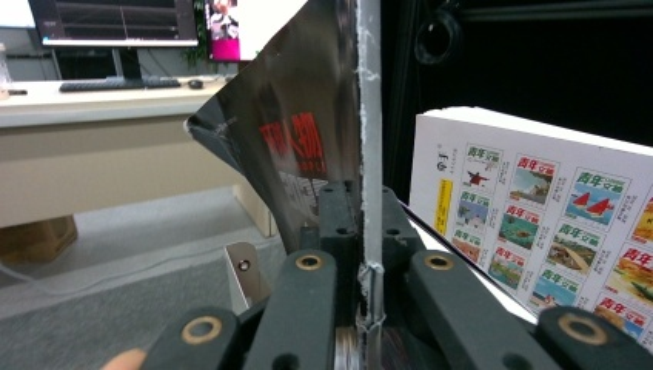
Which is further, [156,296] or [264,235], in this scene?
[264,235]

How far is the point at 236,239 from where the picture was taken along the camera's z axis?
5.646ft

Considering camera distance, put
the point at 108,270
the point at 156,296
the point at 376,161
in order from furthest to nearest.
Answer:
the point at 108,270 → the point at 156,296 → the point at 376,161

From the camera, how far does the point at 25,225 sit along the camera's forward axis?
139.1cm

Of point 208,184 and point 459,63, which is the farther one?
point 208,184

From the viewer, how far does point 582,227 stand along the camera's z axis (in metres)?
0.205

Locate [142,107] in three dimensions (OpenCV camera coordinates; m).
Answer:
(-0.661, -0.282, 1.194)

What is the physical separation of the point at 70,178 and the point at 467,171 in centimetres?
137.4

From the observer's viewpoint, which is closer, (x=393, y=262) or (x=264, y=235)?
(x=393, y=262)

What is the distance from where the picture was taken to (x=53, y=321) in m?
1.200

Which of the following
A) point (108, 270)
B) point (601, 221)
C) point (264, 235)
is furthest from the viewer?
point (264, 235)

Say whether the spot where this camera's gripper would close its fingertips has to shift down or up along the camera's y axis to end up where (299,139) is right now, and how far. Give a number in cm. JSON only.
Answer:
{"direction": "up", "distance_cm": 3.1}

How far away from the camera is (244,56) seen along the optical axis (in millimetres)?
1698

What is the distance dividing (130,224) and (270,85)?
196.3 cm

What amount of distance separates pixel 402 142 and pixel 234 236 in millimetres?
981

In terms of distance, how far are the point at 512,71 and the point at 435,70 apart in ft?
0.896

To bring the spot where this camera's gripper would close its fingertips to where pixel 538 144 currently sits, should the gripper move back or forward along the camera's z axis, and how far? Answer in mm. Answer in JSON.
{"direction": "forward", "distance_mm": 96}

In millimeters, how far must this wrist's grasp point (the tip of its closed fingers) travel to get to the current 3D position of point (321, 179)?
56

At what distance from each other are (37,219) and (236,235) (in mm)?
815

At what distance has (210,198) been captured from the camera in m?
2.140

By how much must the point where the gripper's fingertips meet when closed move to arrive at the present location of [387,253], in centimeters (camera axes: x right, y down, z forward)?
(0.5, 0.9, -3.3)

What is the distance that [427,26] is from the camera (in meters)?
1.151

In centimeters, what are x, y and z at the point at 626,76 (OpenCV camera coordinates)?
(70.5, -25.7, 78.0)

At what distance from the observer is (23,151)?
107.3 centimetres

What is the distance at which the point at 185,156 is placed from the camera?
1370 millimetres

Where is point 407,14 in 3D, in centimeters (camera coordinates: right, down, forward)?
(29.7, -62.5, 121.6)

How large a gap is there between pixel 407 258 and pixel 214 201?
2.146 meters
